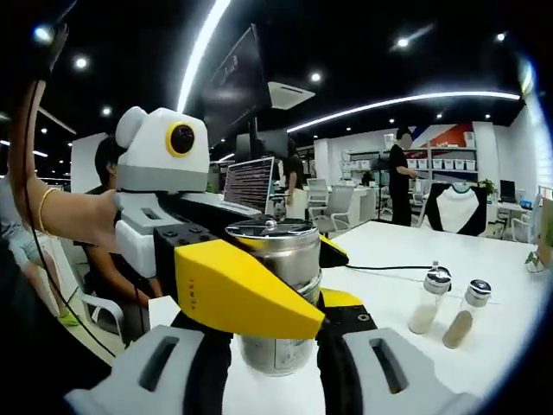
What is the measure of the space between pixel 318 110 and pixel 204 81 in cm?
291.0

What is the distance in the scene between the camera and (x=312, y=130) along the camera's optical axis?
5.724 metres

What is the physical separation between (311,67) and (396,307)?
3245 mm

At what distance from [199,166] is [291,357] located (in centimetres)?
15.3

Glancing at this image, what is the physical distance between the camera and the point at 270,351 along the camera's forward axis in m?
0.077

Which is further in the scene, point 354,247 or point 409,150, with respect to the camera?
point 409,150

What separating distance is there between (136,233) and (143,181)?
0.188 feet

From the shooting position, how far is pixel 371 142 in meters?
4.894

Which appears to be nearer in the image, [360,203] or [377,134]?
[360,203]

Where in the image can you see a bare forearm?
[65,212]

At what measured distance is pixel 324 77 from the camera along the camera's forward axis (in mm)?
2584

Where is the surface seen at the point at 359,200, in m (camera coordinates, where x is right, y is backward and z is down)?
(1.732, -3.425, -0.145)

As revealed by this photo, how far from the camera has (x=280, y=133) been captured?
6.383 ft

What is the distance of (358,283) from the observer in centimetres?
43.1

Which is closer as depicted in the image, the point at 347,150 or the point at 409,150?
the point at 409,150

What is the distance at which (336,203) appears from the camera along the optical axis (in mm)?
2434

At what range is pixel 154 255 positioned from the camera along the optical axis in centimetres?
6.1

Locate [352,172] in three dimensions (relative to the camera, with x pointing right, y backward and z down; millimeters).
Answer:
(2506, -5393, -1117)
